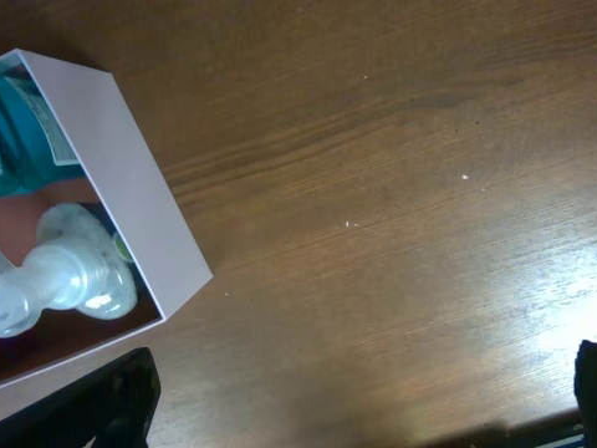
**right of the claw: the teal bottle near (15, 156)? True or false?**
false

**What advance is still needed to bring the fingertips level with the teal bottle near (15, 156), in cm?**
14.6 cm

